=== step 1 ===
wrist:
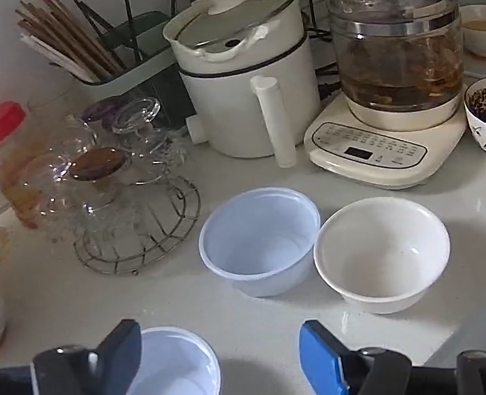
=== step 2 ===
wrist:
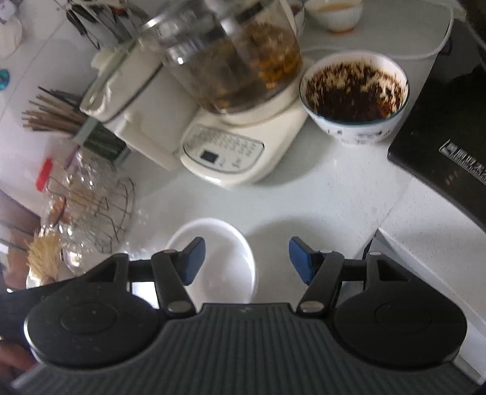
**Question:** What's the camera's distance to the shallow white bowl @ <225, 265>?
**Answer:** 24.9 centimetres.

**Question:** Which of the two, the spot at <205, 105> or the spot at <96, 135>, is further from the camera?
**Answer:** The spot at <96, 135>.

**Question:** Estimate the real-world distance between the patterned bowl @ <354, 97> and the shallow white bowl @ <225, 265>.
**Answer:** 25.7 centimetres.

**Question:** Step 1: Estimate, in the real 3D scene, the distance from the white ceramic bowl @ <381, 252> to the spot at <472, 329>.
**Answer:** 11.6 centimetres.

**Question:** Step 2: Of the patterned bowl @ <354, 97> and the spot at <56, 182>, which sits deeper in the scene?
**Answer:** The spot at <56, 182>.

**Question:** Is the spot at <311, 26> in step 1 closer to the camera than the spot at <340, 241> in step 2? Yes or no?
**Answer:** No.

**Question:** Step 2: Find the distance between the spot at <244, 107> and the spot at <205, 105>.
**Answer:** 5.3 centimetres.

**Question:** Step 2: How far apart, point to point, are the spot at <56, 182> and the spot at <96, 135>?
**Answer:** 16.6 centimetres.

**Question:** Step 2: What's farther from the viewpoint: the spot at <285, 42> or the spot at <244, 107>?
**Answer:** The spot at <244, 107>.

